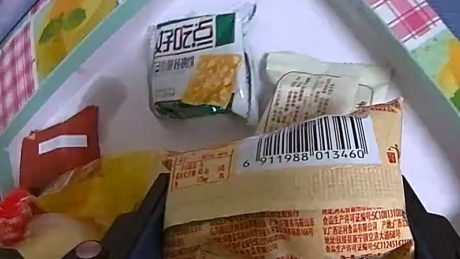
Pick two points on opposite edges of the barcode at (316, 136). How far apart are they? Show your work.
True size ≈ 3.1 cm
Edges: (259, 138), (366, 135)
Apparent size = sqrt((366 - 259)^2 + (138 - 135)^2) = 107 px
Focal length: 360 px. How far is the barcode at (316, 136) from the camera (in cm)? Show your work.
Depth = focal length * true size / apparent size = 360 * 3.1 / 107 = 10.4 cm
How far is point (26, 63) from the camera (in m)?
0.29
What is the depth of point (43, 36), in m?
0.29
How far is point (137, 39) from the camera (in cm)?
24.0
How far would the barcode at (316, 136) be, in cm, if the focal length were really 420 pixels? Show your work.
Depth = focal length * true size / apparent size = 420 * 3.1 / 107 = 12.2 cm
